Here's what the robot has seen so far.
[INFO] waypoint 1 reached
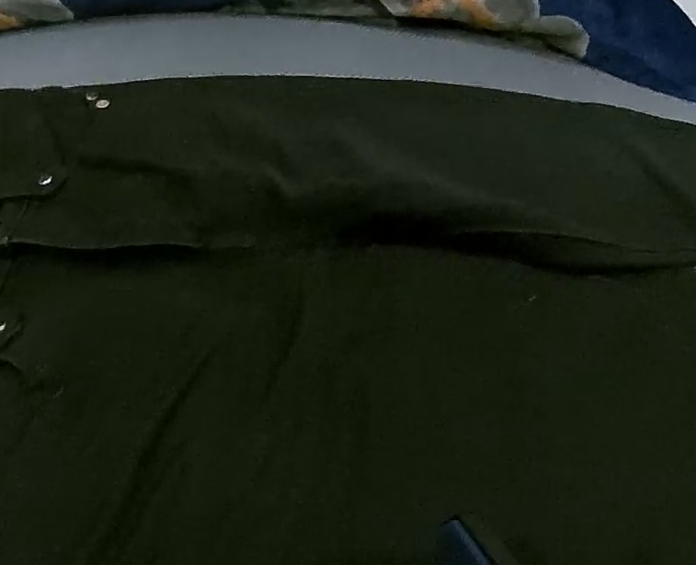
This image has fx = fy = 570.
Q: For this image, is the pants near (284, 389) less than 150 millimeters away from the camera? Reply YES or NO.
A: NO
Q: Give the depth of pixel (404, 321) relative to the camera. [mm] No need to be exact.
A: 278 millimeters
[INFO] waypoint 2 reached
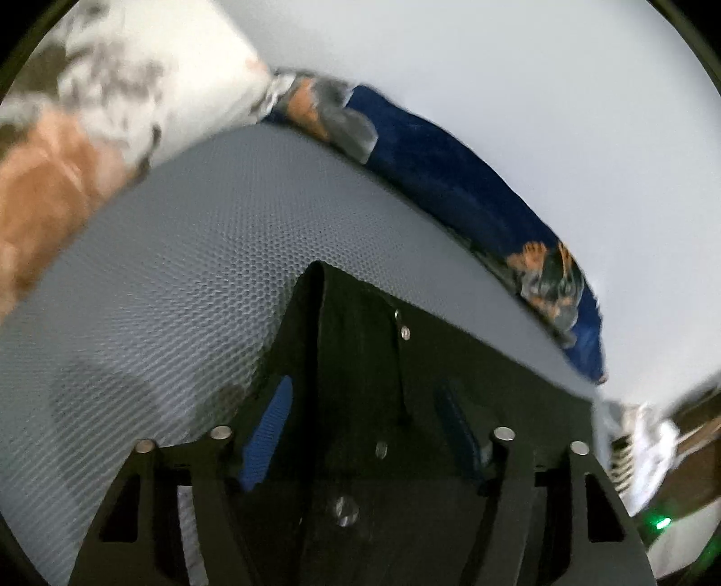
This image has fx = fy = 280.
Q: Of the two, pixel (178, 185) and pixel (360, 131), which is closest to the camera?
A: pixel (178, 185)
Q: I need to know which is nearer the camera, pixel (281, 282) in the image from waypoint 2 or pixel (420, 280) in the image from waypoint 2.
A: pixel (281, 282) in the image from waypoint 2
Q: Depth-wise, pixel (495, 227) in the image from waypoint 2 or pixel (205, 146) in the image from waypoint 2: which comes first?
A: pixel (205, 146) in the image from waypoint 2
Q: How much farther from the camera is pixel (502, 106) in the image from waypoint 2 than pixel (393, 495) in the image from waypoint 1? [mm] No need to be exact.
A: 72 millimeters
